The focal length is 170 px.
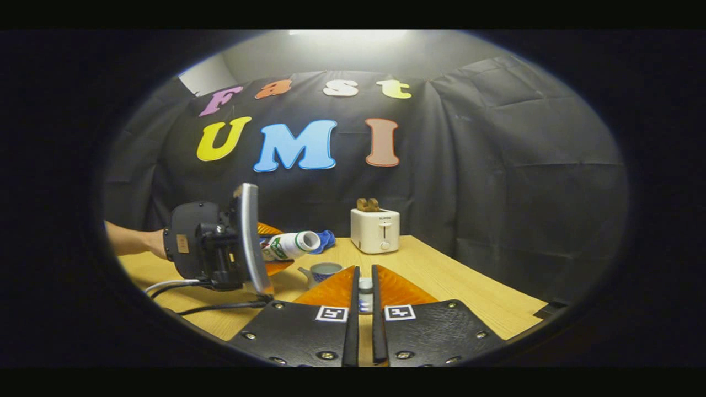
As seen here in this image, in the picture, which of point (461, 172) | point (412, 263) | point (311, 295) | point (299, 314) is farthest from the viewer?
point (461, 172)

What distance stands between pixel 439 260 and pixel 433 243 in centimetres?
29.1

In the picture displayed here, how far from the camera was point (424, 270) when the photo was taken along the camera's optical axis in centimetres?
38.5

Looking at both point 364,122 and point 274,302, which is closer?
point 274,302

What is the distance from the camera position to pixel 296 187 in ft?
2.239

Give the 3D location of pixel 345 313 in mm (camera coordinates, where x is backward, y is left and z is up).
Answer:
(-66, 4, -56)

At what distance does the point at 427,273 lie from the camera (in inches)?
14.41

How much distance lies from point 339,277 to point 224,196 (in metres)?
0.837

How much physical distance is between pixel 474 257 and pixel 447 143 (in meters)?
0.612

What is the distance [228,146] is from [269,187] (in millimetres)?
386

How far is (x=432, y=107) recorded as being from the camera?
640mm

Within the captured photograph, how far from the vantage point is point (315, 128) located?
65.0 cm

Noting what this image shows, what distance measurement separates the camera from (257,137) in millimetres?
628

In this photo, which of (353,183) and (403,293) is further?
(353,183)

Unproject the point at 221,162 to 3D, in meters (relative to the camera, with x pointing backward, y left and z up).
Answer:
(-0.600, 0.679, 0.285)

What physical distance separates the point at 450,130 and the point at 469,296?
79.9cm

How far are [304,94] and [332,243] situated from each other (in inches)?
33.26

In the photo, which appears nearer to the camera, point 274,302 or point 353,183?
point 274,302

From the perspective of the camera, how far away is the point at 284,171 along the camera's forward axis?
0.667 m

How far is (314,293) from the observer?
0.092 m

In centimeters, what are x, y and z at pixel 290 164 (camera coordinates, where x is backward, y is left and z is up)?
(-66.3, 27.1, 23.2)

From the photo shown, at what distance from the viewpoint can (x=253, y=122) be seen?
609 millimetres

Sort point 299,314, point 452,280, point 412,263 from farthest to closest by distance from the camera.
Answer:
point 412,263 → point 452,280 → point 299,314
